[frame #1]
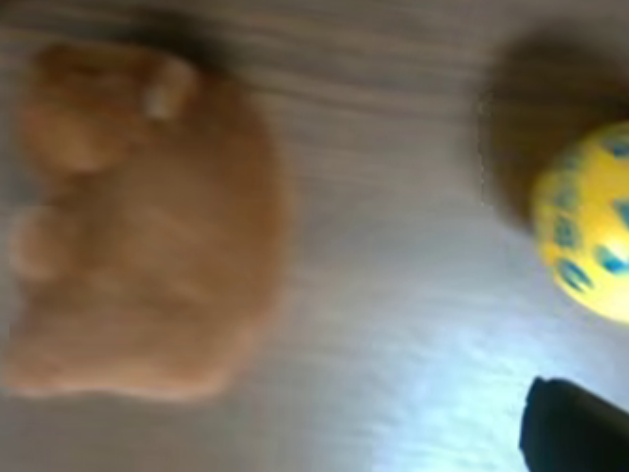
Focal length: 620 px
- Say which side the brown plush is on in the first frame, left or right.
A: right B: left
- B
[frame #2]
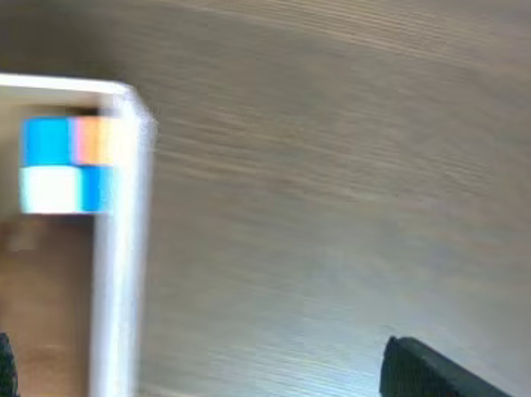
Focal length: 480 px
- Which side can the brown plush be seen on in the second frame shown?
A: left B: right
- A
